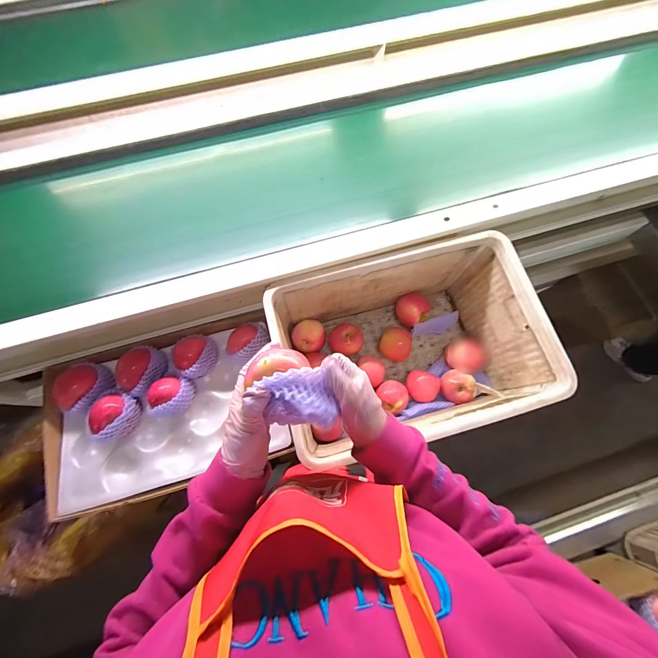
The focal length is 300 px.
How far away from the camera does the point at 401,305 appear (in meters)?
0.787

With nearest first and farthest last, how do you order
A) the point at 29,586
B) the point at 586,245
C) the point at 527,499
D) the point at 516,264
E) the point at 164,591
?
the point at 164,591
the point at 516,264
the point at 29,586
the point at 586,245
the point at 527,499

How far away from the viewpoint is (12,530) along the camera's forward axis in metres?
0.777

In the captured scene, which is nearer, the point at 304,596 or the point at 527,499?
the point at 304,596

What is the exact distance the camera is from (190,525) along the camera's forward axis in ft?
1.011

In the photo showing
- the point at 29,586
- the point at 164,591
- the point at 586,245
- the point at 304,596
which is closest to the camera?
the point at 304,596

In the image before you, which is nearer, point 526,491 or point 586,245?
point 586,245

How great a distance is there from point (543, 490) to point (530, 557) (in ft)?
4.703

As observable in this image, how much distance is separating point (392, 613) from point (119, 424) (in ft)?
2.012

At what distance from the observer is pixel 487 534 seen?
12.45 inches

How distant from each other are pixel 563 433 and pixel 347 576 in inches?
63.35

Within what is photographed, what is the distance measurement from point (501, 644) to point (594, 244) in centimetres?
123.4

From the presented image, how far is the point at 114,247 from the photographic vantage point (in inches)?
46.86

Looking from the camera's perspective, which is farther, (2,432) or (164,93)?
(2,432)

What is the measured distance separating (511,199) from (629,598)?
87.9 cm

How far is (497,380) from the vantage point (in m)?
0.740

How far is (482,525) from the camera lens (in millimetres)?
319

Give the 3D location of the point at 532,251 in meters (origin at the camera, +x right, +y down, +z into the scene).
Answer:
(0.633, -0.242, 0.927)

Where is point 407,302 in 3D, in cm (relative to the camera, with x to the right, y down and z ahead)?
(20.4, -7.0, 77.5)

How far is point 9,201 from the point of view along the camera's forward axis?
0.856 metres

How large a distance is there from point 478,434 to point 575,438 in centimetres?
48.4

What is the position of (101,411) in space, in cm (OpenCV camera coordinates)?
(-44.6, 16.2, 58.6)

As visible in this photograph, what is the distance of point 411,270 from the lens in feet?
2.183
